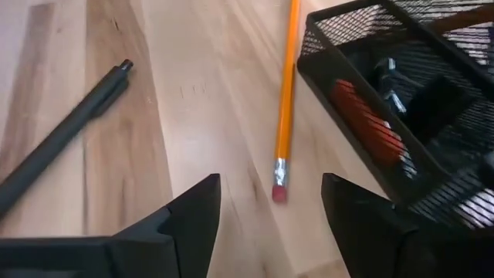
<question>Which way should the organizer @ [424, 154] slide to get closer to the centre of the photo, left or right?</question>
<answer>left</answer>
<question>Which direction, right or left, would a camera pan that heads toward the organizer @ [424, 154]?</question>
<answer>right</answer>
